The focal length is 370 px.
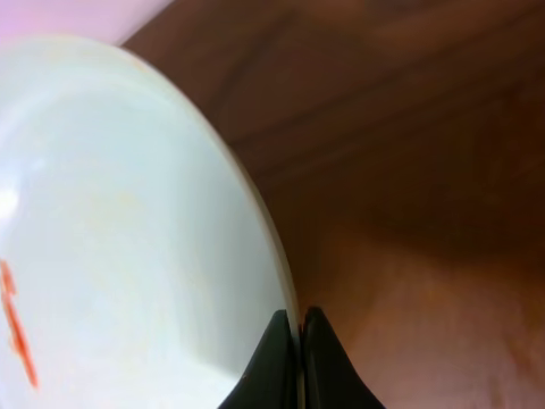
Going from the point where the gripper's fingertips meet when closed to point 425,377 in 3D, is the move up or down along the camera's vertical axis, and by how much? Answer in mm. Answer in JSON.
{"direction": "down", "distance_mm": 38}

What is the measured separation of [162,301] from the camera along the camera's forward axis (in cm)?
13.9

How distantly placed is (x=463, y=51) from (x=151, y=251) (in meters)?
0.15

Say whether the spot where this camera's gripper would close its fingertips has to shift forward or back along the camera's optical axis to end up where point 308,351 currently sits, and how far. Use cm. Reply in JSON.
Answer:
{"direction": "back", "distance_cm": 2.3}

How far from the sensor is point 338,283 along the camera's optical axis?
0.17 meters

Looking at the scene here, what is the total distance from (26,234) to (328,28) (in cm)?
17.6

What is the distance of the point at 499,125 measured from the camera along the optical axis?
0.15 meters

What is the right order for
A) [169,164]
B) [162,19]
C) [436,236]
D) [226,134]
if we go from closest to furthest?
[169,164]
[436,236]
[226,134]
[162,19]

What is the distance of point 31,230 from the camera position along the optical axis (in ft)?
0.54

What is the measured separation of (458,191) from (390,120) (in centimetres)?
4.5

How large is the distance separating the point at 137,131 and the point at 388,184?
0.357ft

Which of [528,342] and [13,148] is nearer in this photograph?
[528,342]

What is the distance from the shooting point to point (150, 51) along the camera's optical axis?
10.30 inches

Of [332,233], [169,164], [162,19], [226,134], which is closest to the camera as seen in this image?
[169,164]

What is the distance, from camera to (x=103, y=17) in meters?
0.27

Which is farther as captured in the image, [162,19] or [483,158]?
[162,19]

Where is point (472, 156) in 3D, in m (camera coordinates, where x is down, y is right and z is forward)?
(-0.020, 0.084, 0.151)

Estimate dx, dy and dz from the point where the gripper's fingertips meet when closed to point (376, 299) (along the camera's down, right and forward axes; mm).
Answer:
(9, 43, 70)

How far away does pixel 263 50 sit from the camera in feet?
0.69

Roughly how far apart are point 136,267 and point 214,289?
1.30 inches

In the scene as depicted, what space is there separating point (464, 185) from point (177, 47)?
0.20 m

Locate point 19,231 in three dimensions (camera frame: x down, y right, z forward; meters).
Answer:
(0.012, -0.113, 0.168)

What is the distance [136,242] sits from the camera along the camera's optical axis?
14.1 centimetres

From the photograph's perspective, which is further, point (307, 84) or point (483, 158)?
point (307, 84)

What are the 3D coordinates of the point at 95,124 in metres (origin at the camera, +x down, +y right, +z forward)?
(-0.032, -0.070, 0.149)

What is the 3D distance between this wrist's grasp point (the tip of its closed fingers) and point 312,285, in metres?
0.09

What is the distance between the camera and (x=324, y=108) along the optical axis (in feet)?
0.62
